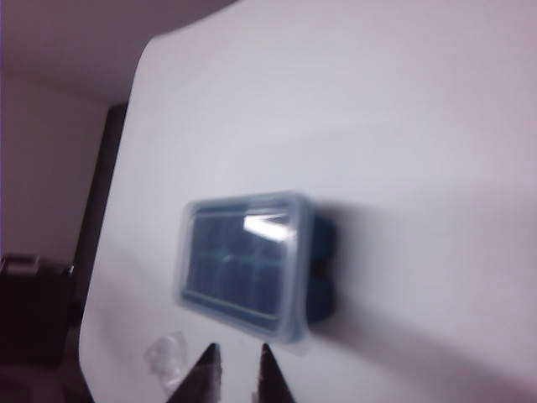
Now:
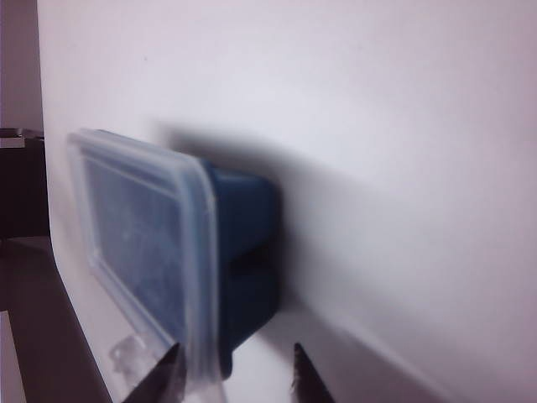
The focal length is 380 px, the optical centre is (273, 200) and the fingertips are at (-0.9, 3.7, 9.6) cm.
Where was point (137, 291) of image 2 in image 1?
[227, 297]
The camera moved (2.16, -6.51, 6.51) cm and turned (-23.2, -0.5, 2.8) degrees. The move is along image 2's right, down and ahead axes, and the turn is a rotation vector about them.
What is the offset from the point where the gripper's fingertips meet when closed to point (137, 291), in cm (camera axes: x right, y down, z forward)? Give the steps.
Match in image 1: (227, 297)
Lens distortion: small
With the camera's turn undone = (227, 297) rotated by (23.2, 0.5, -2.8) degrees = (232, 143)
Shift in y = 143 - 291 = -148 px
Pixels from centre = 143 - 200 = -57 px
Depth = (focal length * move down - pixels from centre * move ahead) / shift = (380 * (-6.51) - (-57) * 6.51) / (-148) = (-2473.8 - (-371.07)) / (-148) = -2102.73 / (-148) = 14.2 cm
Right of the camera = (x - centre x) * depth / focal length = (137 - 273) * 14.2 / 380 = -5.1 cm
Down from the camera = (y - centre y) * depth / focal length = (291 - 200) * 14.2 / 380 = 3.4 cm
Offset = (right, down, depth) - fingertips = (-5.1, 3.4, 14.2) - (-0.9, 3.7, 9.6) = (-4.2, -0.3, 4.6) cm
Between the fingers? no
